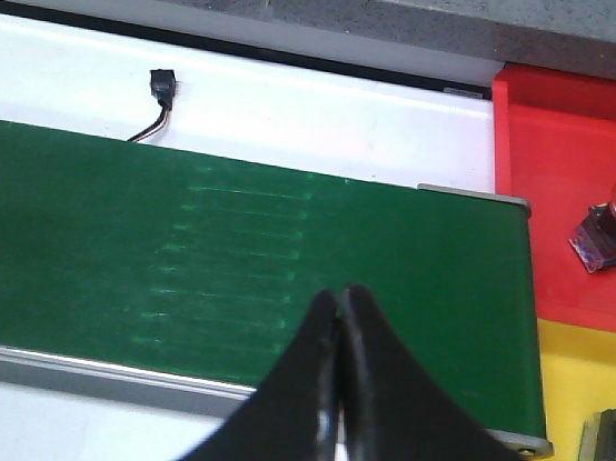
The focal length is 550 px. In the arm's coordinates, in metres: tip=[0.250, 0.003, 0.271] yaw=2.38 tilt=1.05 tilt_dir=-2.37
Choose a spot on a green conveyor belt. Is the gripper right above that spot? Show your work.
Green conveyor belt: at (145, 256)
Where the gripper would land: below the picture
Offset right in the picture ~ -0.109 m
Offset up in the picture ~ 0.128 m
Picture right, in the arm's axes = (cos(yaw), sin(yaw)) = (cos(2.38), sin(2.38)) = (-0.724, 0.690)
Picture up, in the arm's axes = (-sin(yaw), cos(yaw)) = (-0.690, -0.724)
Move = offset right * picture right + offset up * picture up = -0.109 * (-0.724, 0.690) + 0.128 * (-0.690, -0.724) = (-0.009, -0.168) m
New position = tip + move = (0.250, 0.003) + (-0.009, -0.168) = (0.241, -0.165) m
Distance to move = sqrt((-0.009)**2 + (-0.168)**2) = 0.168 m
Lined up (within 0.02 m)? 0.168 >= 0.02, so no
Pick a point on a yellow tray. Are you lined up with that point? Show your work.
Yellow tray: at (594, 371)
Where the gripper would land: below the picture
Offset right in the picture ~ 0.187 m
Offset up in the picture ~ 0.091 m
Picture right, in the arm's axes = (cos(yaw), sin(yaw)) = (cos(2.38), sin(2.38)) = (-0.724, 0.690)
Picture up, in the arm's axes = (-sin(yaw), cos(yaw)) = (-0.690, -0.724)
Move = offset right * picture right + offset up * picture up = 0.187 * (-0.724, 0.690) + 0.091 * (-0.690, -0.724) = (-0.198, 0.063) m
New position = tip + move = (0.250, 0.003) + (-0.198, 0.063) = (0.052, 0.066) m
Distance to move = sqrt((-0.198)**2 + 0.063**2) = 0.208 m
Lined up (within 0.02 m)? 0.208 >= 0.02, so no
